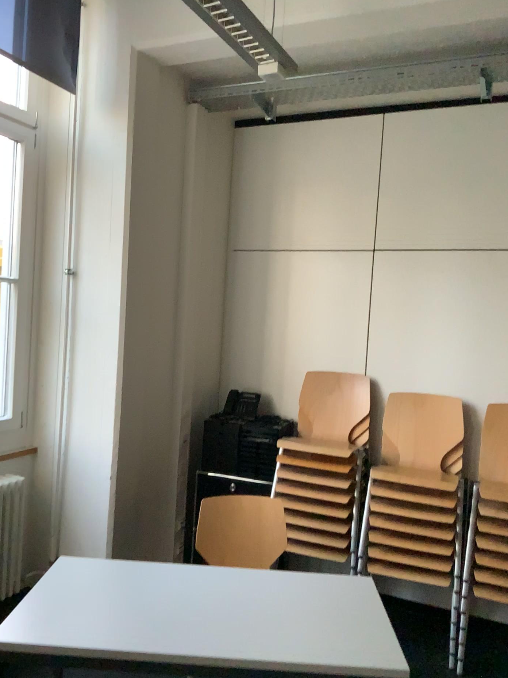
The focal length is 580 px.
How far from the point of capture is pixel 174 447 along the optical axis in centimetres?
346

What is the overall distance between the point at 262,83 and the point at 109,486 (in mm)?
2414

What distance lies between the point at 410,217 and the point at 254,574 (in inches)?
89.3

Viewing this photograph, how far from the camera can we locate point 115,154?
3037 millimetres

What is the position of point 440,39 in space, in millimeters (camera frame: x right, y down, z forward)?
(895, -1434, 2782)

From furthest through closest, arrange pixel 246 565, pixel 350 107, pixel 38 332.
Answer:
pixel 350 107 > pixel 38 332 > pixel 246 565

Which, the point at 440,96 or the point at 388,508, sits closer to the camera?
the point at 388,508

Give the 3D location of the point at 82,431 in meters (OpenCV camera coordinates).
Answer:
(-0.92, 0.49, 3.12)

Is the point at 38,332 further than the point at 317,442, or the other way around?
the point at 317,442

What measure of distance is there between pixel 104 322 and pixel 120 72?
1.29m

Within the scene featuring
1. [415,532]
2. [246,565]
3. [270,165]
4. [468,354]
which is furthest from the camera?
[270,165]

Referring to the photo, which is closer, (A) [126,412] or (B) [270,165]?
(A) [126,412]

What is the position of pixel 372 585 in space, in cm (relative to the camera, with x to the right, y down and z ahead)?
(51, 107, 254)

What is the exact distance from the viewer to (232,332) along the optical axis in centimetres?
399

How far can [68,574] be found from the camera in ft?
6.67

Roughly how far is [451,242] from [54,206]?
2.25m

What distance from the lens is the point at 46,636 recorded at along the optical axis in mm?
1691

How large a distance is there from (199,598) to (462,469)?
1834mm

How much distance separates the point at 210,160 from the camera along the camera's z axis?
3.80 meters

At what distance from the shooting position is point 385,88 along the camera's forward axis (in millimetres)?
3372

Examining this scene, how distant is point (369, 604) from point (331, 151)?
2670 mm

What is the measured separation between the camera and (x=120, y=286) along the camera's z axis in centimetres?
304

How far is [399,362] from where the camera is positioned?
351cm
